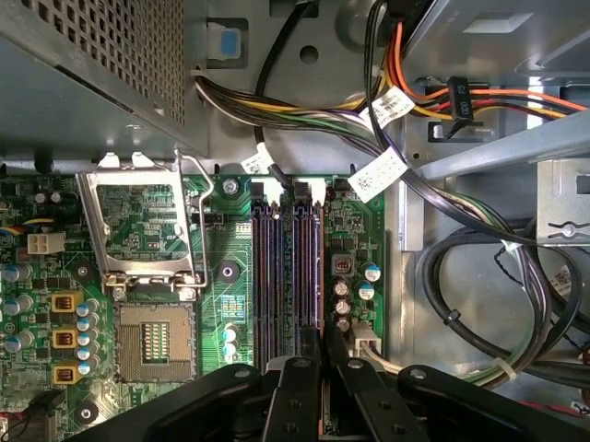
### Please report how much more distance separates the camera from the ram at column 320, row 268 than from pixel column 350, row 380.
2.5 inches.

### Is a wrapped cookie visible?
No.

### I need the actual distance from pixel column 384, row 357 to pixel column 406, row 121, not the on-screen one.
5.0 inches.

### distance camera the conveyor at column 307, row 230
I can't tell, because I don't see any conveyor.

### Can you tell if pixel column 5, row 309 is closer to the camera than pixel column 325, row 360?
No.

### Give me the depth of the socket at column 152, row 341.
7.4 inches.

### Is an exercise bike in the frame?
No.

